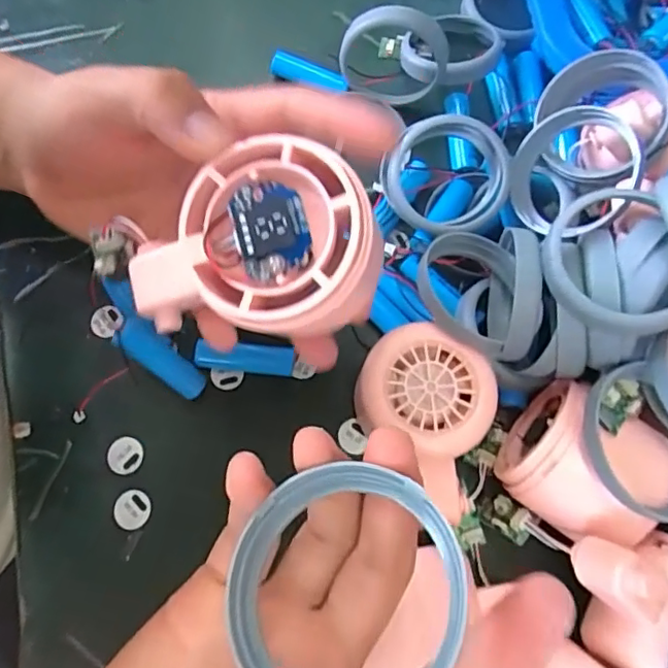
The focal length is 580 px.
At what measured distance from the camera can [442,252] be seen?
27.0 cm

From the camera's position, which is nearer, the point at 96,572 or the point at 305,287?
the point at 305,287

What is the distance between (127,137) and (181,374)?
0.408 feet

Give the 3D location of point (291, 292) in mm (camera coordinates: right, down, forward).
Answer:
(-12, -13, 160)

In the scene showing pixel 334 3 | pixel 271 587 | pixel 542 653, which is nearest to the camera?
pixel 542 653

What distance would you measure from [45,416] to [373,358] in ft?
0.54

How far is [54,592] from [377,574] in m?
0.17

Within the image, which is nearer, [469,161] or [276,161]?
[276,161]

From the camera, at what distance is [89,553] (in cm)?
27.1

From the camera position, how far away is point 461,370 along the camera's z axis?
0.25 m

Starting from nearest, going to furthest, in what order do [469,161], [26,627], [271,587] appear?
[271,587] → [26,627] → [469,161]

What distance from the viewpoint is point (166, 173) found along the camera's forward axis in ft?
0.63

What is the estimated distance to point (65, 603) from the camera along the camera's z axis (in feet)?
0.87

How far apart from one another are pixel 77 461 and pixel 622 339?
246 mm

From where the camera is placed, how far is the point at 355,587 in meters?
0.17

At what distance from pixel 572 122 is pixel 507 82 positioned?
83 mm

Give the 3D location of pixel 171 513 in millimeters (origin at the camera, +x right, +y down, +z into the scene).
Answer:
(-76, 81, 279)

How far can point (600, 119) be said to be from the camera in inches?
9.88

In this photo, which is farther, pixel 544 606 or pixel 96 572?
pixel 96 572

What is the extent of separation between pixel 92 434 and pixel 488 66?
0.934 feet

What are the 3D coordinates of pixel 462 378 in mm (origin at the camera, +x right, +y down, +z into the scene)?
(54, 17, 247)

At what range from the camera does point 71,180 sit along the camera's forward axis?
203 millimetres

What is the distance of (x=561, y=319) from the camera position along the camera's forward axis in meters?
0.23
